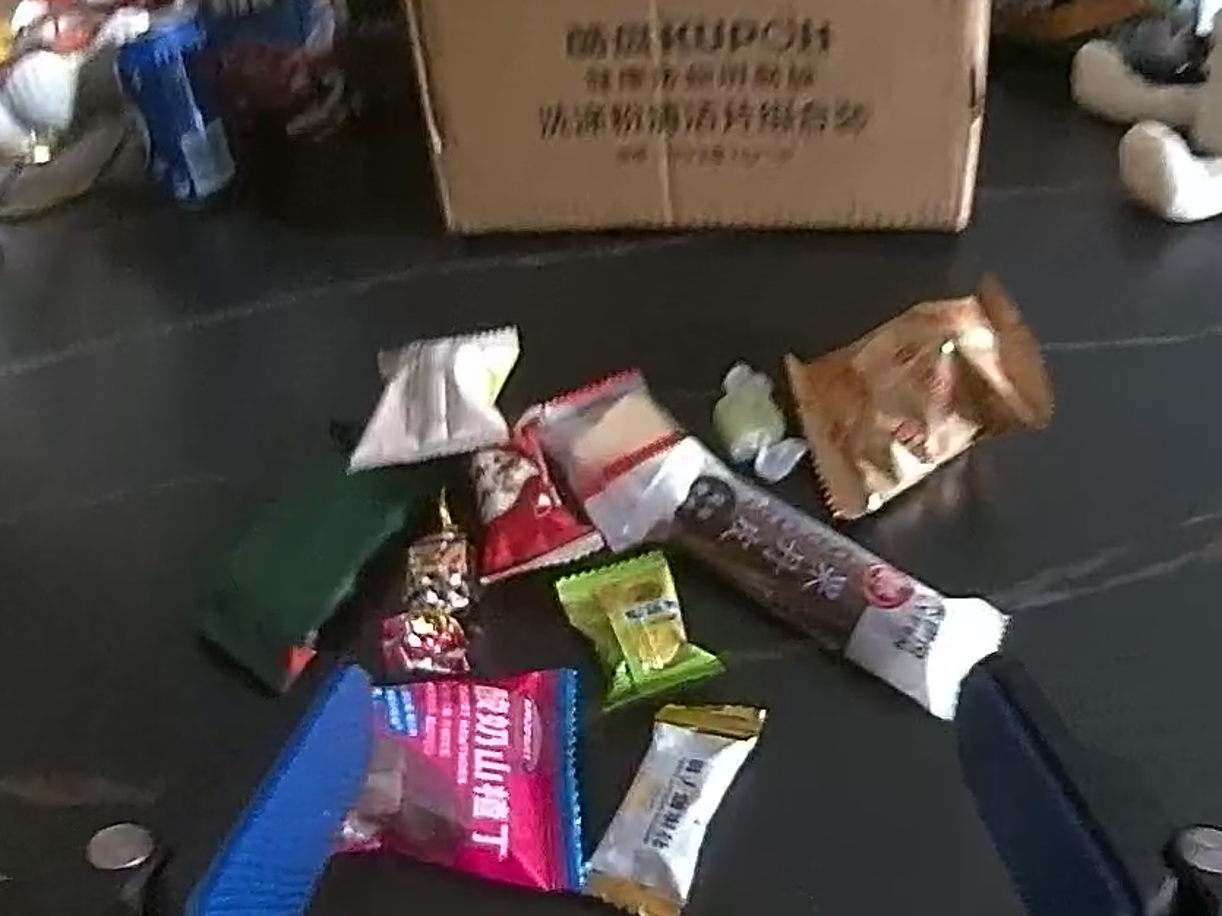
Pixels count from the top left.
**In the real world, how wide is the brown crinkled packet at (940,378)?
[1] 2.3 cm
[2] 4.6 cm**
2

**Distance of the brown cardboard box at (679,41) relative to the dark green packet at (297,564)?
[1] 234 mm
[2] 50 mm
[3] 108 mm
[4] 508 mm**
1

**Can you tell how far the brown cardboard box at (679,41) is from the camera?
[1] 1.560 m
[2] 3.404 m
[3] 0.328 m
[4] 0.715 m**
3

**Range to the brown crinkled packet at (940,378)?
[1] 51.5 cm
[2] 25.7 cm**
2

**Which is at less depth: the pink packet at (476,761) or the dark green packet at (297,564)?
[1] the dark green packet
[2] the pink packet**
2

